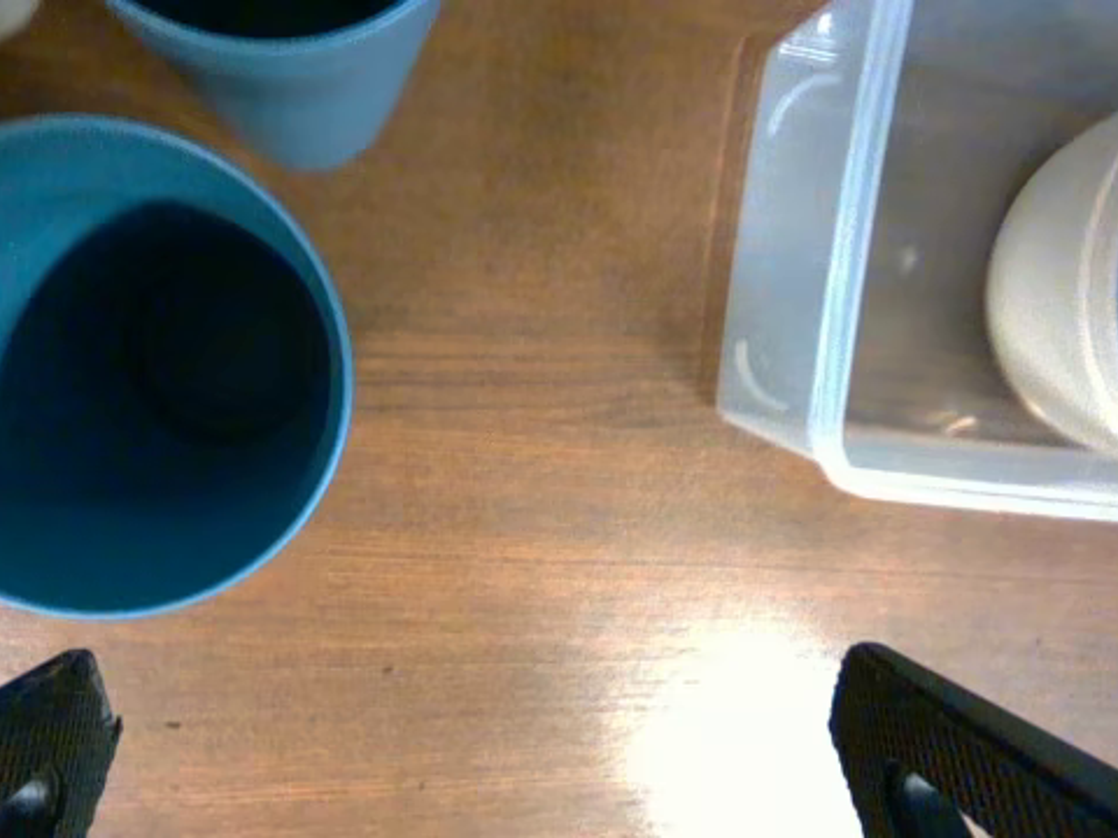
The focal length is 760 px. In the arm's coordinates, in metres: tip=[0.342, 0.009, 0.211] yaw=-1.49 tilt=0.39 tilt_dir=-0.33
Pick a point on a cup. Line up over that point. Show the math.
Cup: at (87, 357)
Where the gripper would land: (391, 447)
Gap right in the picture ≈ -0.098 m
Gap up in the picture ≈ 0.038 m
Picture right, in the arm's axes = (cos(yaw), sin(yaw)) = (cos(-1.49), sin(-1.49)) = (0.081, -0.997)
Picture up, in the arm's axes = (-sin(yaw), cos(yaw)) = (0.997, 0.081)
Move = gap right · picture right + gap up · picture up = -0.098 · (0.081, -0.997) + 0.038 · (0.997, 0.081) = (0.030, 0.101) m
New position = tip + move = (0.342, 0.009) + (0.030, 0.101) = (0.372, 0.110) m
Distance to move = √(0.030² + 0.101²) = 0.105 m
Lined up before moving (within 0.02 m)? 0.105 ≥ 0.02, so no
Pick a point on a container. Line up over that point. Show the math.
Container: at (930, 94)
Where the gripper would land: (391, 447)
Gap right in the picture ≈ 0.239 m
Gap up in the picture ≈ 0.156 m
Picture right, in the arm's axes = (cos(yaw), sin(yaw)) = (cos(-1.49), sin(-1.49)) = (0.081, -0.997)
Picture up, in the arm's axes = (-sin(yaw), cos(yaw)) = (0.997, 0.081)
Move = gap right · picture right + gap up · picture up = 0.239 · (0.081, -0.997) + 0.156 · (0.997, 0.081) = (0.175, -0.226) m
New position = tip + move = (0.342, 0.009) + (0.175, -0.226) = (0.517, -0.217) m
Distance to move = √(0.175² + (-0.226)²) = 0.286 m
Lined up before moving (within 0.02 m)? 0.286 ≥ 0.02, so no
